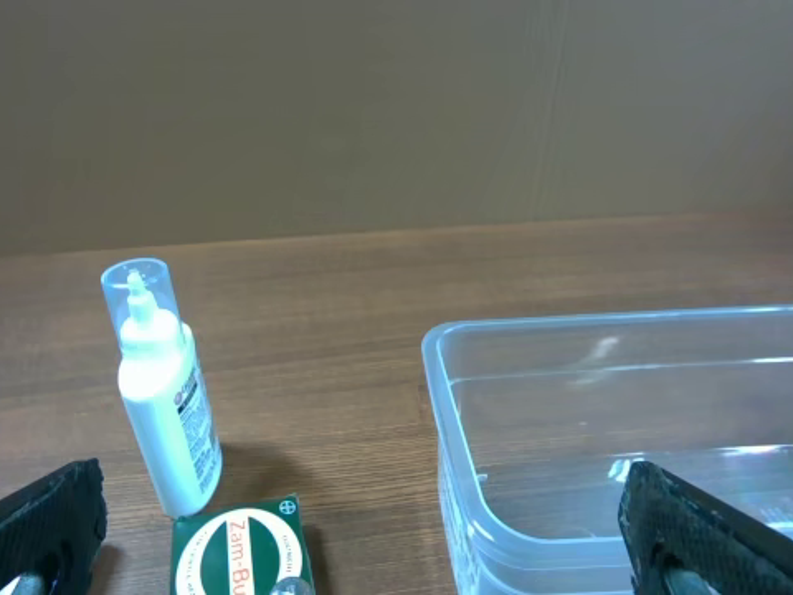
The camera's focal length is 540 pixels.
How close are the fingertips to the container @ 734,394, distance-wise? Tell me briefly.

Straight-line range from the fingertips to the container @ 734,394: 29.6 cm.

Work out how much the end effector should move sideways and vertically to point at the small green-labelled box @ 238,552. Use a full sentence.

Relative to where the gripper currently aims, the small green-labelled box lies 5.8 cm left and 13.7 cm down.

how far ahead of the gripper tips is the small green-labelled box along its axis
Use a full sentence.

Only counting the approach direction, the small green-labelled box is forward of the fingertip plane by 9.5 cm.

